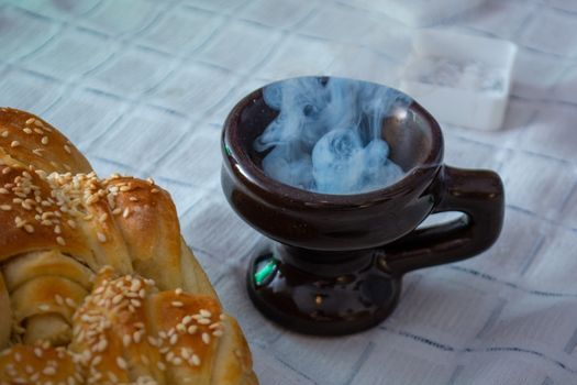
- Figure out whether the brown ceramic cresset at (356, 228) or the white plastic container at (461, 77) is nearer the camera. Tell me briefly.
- The brown ceramic cresset is the nearer one.
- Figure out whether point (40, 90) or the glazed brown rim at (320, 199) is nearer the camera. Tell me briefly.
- The glazed brown rim at (320, 199) is the nearer one.
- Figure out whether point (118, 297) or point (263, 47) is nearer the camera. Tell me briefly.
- Point (118, 297) is the nearer one.
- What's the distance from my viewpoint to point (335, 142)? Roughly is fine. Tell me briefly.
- Close to 61 cm.
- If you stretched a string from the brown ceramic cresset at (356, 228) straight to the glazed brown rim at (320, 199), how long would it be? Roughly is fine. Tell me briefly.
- They're about 2 cm apart.
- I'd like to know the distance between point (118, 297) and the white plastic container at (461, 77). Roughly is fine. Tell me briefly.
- The distance is about 30 cm.
